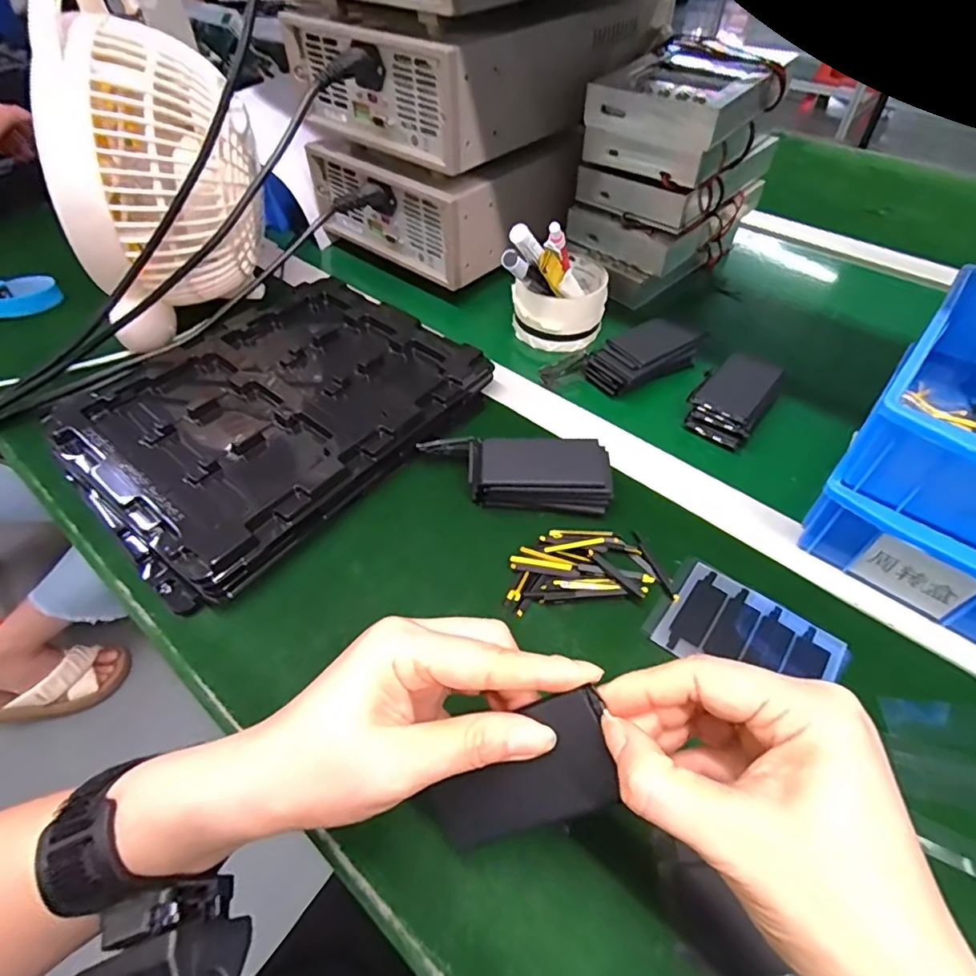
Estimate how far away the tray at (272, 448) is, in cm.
43.3
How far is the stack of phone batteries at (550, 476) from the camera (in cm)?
39.5
